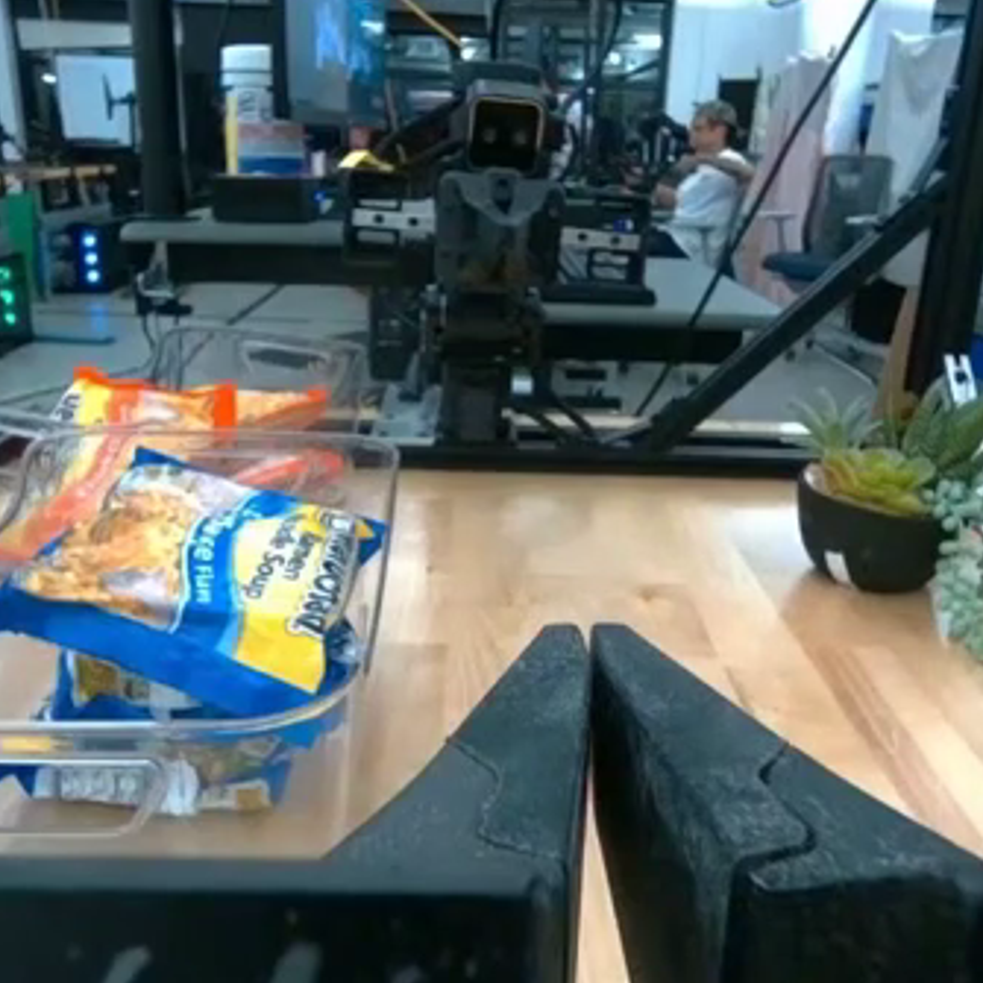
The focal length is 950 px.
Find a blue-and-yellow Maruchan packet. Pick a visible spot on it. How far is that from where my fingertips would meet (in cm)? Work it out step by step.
Where the fingertips would meet: pixel (592, 683), depth ≈ 11.0 cm
Blue-and-yellow Maruchan packet: pixel (192, 585), depth ≈ 33.4 cm
Ahead = object depth - fingertip depth = 33.4 - 11.0 = 22.4 cm
Right of the fingertips ≈ -12.0 cm
Down from the fingertips ≈ 0.5 cm
Total distance = √(ahead² + right² + down²) = √(22.4² + (-12.0)² + 0.5²) = 25.4 cm
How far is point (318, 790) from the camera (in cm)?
37.1
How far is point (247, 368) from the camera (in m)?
0.715
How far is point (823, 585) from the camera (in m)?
0.573
